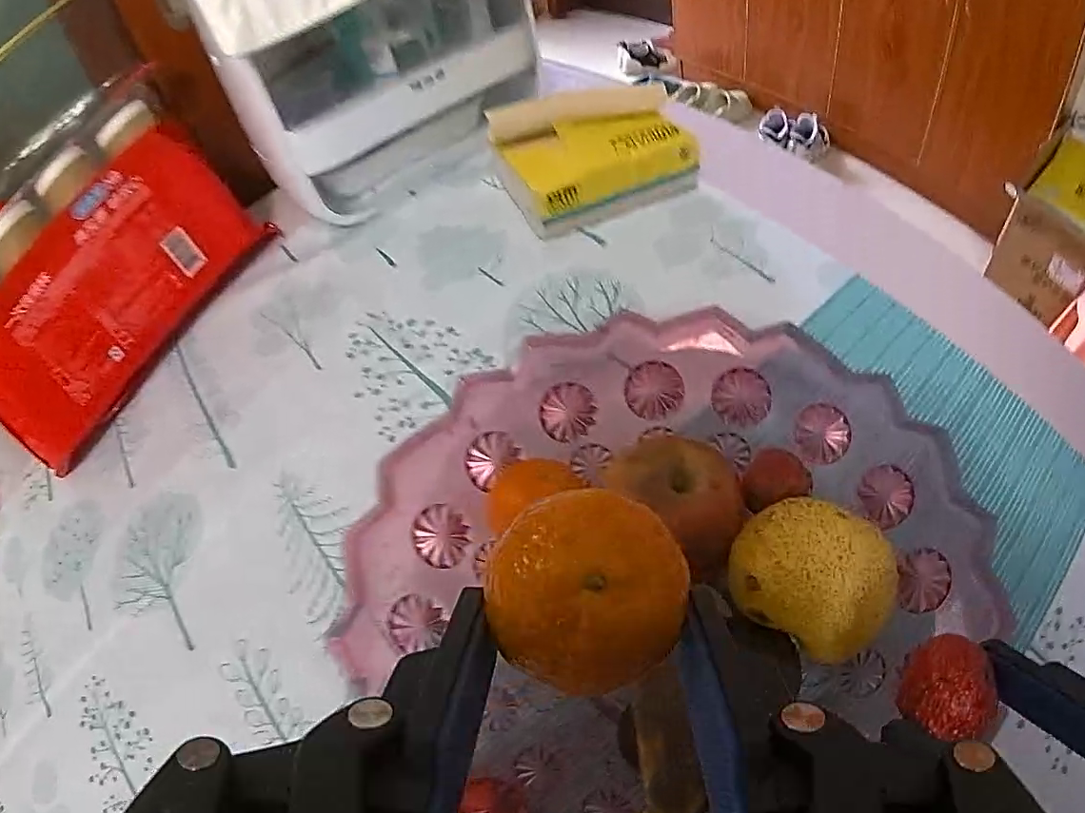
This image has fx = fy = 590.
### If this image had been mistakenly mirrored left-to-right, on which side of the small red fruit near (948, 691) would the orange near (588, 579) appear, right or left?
Right.

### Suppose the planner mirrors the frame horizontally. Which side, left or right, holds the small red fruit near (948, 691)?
Left.

